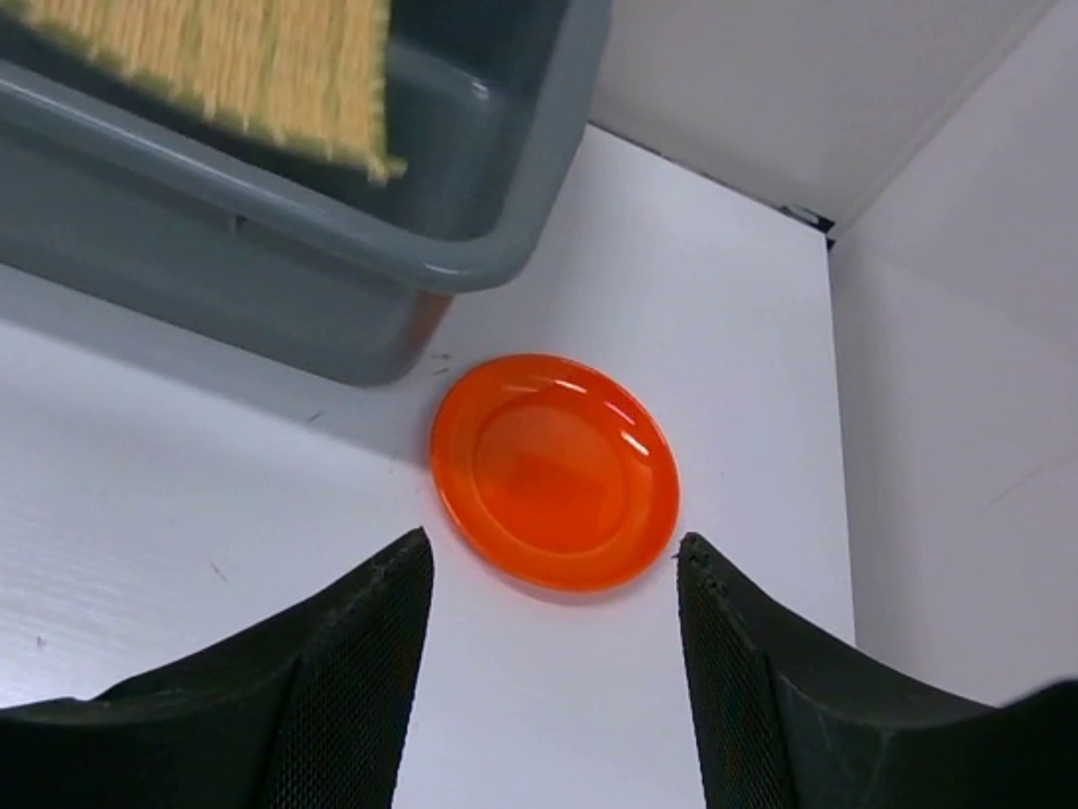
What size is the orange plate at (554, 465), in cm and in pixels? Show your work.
Physical size ~ 15.1 cm
Opposite edges: (472, 369), (636, 573)
Apparent size = sqrt((636 - 472)**2 + (573 - 369)**2) = 262 px
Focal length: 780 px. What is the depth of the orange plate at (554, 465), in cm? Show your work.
Depth = focal length * physical size / apparent size = 780 * 15.1 / 262 = 45.0 cm
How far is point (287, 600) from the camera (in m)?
0.362
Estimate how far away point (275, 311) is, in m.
0.375
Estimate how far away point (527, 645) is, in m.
0.399
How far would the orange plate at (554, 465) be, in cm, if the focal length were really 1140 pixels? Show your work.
Depth = focal length * physical size / apparent size = 1140 * 15.1 / 262 = 65.7 cm
